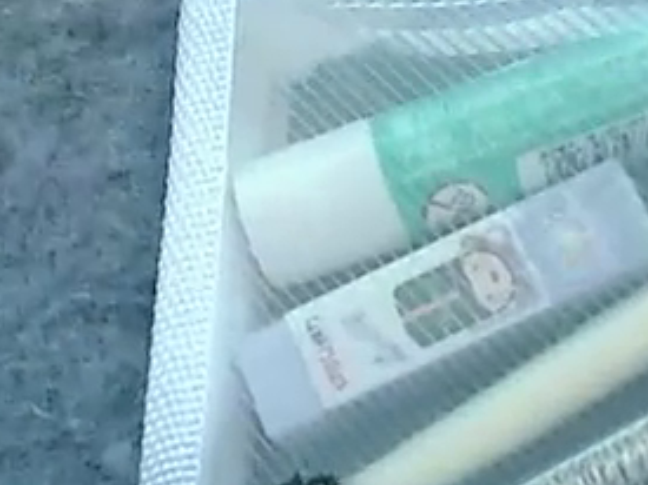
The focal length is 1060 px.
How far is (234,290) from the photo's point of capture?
0.16 m

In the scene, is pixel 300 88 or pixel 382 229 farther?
pixel 300 88

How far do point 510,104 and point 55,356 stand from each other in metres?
0.08

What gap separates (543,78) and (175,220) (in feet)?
0.20

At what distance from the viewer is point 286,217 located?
15.7 cm

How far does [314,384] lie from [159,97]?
6.6 cm

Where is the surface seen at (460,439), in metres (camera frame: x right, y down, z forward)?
(0.018, 0.026, 0.141)

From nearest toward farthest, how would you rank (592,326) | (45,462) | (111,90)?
(592,326), (45,462), (111,90)

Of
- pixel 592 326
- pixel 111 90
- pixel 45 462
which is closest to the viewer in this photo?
pixel 592 326

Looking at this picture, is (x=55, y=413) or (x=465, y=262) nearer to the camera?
(x=465, y=262)

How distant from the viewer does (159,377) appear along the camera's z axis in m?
0.16

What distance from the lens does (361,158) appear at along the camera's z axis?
0.508 ft

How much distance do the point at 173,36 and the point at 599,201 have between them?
85mm

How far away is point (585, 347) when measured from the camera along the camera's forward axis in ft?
0.46

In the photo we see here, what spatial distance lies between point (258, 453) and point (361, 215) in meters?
0.04

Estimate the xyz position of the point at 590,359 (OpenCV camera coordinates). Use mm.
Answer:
(36, 16, 141)

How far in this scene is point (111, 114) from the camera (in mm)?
189

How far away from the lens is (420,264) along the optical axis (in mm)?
145

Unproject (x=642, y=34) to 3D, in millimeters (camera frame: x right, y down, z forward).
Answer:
(45, -29, 155)

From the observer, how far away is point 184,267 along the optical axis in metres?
0.16

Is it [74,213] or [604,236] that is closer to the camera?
[604,236]

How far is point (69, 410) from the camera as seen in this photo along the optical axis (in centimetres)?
16.9

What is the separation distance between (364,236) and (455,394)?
27mm
